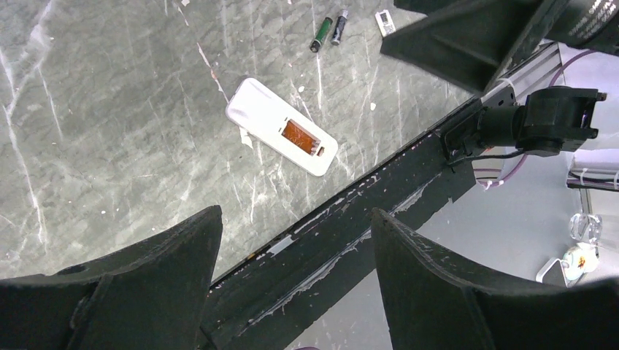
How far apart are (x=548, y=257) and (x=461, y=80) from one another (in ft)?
2.191

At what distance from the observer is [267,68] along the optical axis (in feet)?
1.115

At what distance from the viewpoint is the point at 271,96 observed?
328 mm

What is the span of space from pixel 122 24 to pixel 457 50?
0.903 feet

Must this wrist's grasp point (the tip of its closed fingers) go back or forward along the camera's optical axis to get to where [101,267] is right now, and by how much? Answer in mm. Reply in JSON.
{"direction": "back", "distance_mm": 72}

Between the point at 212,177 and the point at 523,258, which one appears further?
the point at 523,258

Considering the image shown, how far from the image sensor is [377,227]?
13.5 cm

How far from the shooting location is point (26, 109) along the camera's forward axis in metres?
0.247

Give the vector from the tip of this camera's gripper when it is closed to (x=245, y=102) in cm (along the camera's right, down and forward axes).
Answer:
(-5.6, -9.1, 16.3)

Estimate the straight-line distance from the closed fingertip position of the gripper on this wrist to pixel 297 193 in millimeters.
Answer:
222

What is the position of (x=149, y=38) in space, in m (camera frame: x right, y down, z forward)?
(-0.145, -0.126, 0.284)

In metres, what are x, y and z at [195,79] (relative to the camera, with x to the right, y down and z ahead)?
(-0.110, -0.095, 0.306)

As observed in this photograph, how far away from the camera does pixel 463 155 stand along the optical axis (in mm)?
496

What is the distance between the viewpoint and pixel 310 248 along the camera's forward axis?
385 mm

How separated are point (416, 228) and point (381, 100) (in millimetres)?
194

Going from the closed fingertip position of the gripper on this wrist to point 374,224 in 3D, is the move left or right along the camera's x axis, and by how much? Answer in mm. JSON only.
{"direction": "right", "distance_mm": 36}

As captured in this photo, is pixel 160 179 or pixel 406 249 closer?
pixel 406 249

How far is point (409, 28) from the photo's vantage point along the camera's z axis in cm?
21.4

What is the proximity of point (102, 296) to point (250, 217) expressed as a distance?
28.4 centimetres

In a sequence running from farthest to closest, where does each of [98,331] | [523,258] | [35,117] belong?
[523,258] → [35,117] → [98,331]

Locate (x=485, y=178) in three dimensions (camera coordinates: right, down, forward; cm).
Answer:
(30.2, 0.2, 53.4)

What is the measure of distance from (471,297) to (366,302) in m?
0.406

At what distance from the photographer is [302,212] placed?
0.376 m

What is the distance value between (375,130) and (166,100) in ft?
0.835

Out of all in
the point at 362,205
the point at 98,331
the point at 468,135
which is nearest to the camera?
the point at 98,331

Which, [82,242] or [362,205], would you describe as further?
[362,205]

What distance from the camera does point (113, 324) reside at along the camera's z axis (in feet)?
0.220
